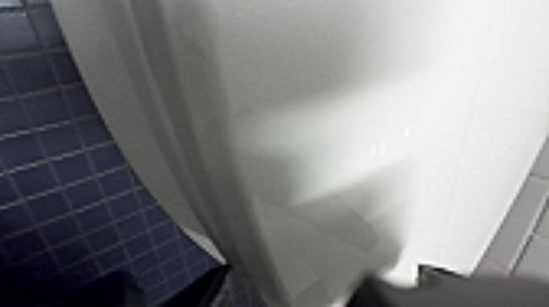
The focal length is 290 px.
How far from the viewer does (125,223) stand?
0.564m

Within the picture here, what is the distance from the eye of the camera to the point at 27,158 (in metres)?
0.434

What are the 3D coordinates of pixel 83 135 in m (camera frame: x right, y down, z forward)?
(-0.301, -0.041, 0.469)

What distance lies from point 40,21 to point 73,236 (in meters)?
0.345

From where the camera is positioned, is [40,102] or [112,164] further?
[112,164]

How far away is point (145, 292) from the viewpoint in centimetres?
64.8

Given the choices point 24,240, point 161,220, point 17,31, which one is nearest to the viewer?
point 17,31

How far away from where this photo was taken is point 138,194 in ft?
1.838

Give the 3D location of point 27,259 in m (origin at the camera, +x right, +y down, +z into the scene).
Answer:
(-0.399, 0.162, 0.478)

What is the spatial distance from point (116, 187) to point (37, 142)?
0.139 metres

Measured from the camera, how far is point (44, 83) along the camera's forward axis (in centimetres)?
41.8

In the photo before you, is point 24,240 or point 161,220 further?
point 161,220

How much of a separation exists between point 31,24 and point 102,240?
36.7 centimetres

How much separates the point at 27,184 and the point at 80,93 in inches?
6.34

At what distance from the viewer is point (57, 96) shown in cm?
43.2

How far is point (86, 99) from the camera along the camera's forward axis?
1.492ft

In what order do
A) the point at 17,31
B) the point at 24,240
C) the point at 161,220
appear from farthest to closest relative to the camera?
the point at 161,220, the point at 24,240, the point at 17,31

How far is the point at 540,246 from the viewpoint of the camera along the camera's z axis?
1.297ft

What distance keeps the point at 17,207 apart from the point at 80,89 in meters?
0.205

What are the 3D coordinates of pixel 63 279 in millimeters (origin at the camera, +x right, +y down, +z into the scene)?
(-374, 214, 526)

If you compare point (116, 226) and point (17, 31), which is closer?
point (17, 31)

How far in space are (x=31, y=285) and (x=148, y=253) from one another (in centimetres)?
19.5

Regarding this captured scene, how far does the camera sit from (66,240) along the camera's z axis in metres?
0.506
